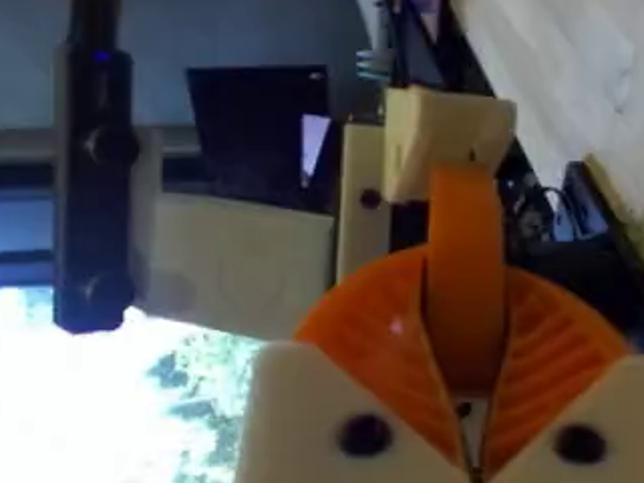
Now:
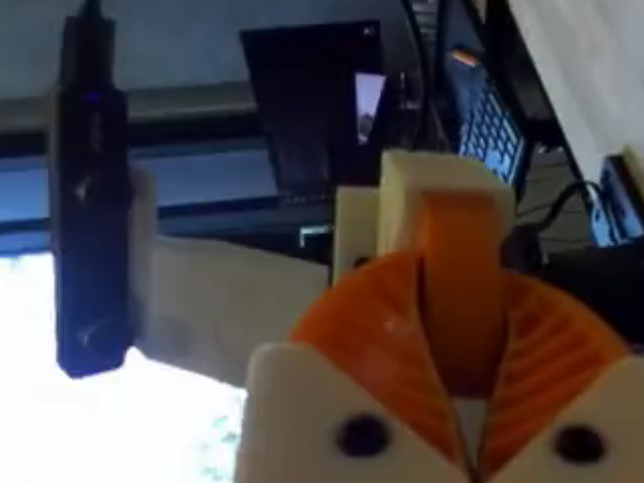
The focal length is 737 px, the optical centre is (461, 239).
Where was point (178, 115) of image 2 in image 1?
hidden
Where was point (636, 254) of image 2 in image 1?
[599, 248]
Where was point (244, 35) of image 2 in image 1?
[191, 73]
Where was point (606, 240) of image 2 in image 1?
[569, 239]
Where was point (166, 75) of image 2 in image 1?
hidden
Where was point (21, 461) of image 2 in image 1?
out of view
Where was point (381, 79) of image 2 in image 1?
[326, 121]
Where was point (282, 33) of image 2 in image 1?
[230, 73]
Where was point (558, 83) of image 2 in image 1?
[518, 104]
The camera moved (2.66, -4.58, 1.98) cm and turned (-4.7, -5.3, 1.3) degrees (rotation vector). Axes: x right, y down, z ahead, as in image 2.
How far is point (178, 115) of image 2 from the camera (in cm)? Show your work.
Match in image 1: hidden, so can't triangulate
Depth ≈ 328.7 cm
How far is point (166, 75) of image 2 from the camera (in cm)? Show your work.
Match in image 1: hidden, so can't triangulate
Depth ≈ 323.8 cm
